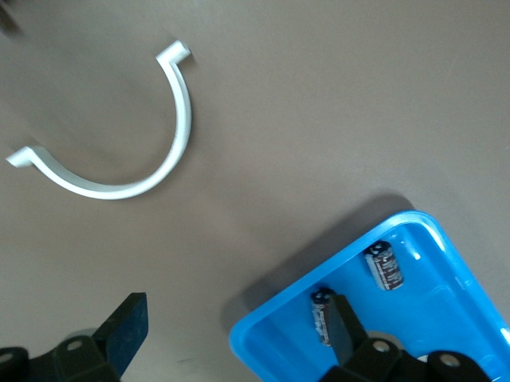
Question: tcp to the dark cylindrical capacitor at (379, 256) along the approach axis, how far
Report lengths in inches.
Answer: 6.2 in

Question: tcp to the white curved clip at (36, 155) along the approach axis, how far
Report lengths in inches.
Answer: 5.2 in

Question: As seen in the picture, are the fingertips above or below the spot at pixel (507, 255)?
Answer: Below

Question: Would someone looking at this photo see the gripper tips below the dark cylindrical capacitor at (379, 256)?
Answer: Yes

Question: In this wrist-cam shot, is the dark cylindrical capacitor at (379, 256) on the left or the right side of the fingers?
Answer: Right

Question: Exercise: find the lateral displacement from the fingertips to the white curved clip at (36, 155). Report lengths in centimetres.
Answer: 19.9 cm left

